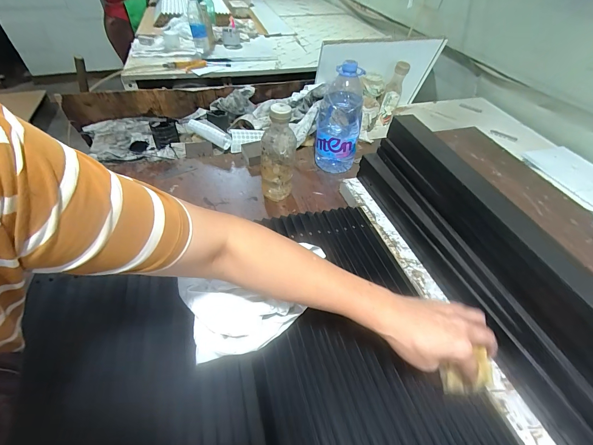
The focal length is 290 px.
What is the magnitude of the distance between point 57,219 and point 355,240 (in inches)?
17.36

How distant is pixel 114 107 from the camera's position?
0.837 metres

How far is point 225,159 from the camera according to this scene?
2.505ft

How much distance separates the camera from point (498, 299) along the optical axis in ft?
1.216

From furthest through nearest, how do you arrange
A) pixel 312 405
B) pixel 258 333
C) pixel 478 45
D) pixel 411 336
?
pixel 478 45 → pixel 258 333 → pixel 312 405 → pixel 411 336

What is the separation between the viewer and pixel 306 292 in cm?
32.0

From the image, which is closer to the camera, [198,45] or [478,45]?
[478,45]

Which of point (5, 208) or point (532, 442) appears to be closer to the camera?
point (5, 208)

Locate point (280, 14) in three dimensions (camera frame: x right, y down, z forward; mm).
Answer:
(-110, -1428, 1965)

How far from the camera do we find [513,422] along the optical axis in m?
0.346

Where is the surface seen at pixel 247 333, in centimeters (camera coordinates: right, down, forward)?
(-6.6, 14.8, 38.2)

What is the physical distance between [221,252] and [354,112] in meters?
0.481

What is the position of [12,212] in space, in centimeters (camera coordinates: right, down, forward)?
(-16.5, -0.6, 16.6)

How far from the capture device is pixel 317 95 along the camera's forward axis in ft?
2.508

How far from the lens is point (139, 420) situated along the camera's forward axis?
35.0 cm

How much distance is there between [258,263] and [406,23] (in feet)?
5.022

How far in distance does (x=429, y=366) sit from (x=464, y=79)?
124.8 cm

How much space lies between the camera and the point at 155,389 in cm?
36.8

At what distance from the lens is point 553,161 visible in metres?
0.808

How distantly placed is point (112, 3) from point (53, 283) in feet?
6.884

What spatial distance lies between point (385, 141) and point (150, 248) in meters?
0.469

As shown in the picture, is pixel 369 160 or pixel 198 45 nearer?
pixel 369 160

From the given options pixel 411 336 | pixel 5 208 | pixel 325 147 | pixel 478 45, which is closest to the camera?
pixel 5 208
